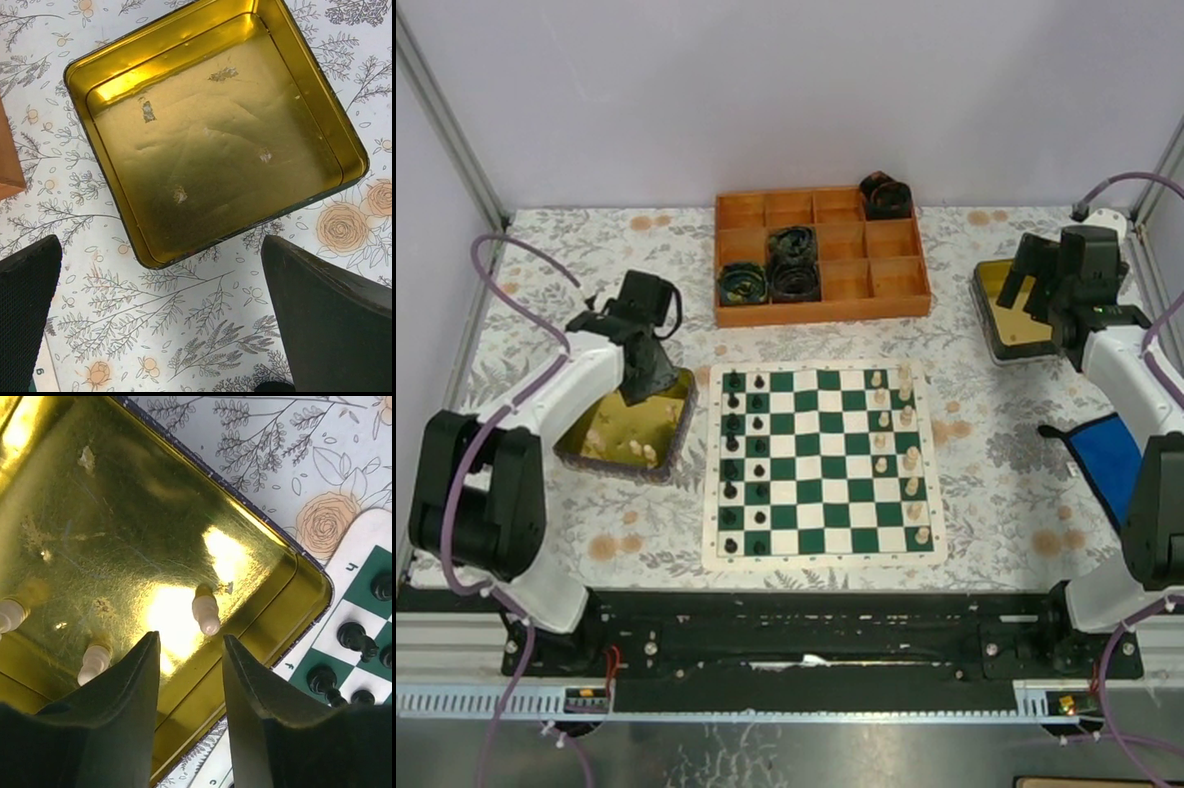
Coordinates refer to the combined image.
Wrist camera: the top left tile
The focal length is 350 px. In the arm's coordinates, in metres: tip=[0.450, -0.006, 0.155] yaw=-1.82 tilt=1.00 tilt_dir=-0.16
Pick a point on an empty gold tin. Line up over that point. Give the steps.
Empty gold tin: pixel (313, 98)
Going straight down, the gripper lands at: (189, 243)
Error right in the picture ≈ 0.098 m
Error up in the picture ≈ 0.110 m
Picture right, in the arm's axes = (cos(yaw), sin(yaw)) = (cos(-1.82), sin(-1.82)) = (-0.247, -0.969)
Picture up, in the arm's axes = (-sin(yaw), cos(yaw)) = (0.969, -0.247)
Move = error right × picture right + error up × picture up = 0.098 × (-0.247, -0.969) + 0.110 × (0.969, -0.247) = (0.082, -0.122) m
New position = tip + move = (0.450, -0.006) + (0.082, -0.122) = (0.532, -0.128) m
Length of the move = √(0.082² + (-0.122)²) = 0.147 m
Lined up to begin with (within 0.02 m)? 0.147 ≥ 0.02, so no
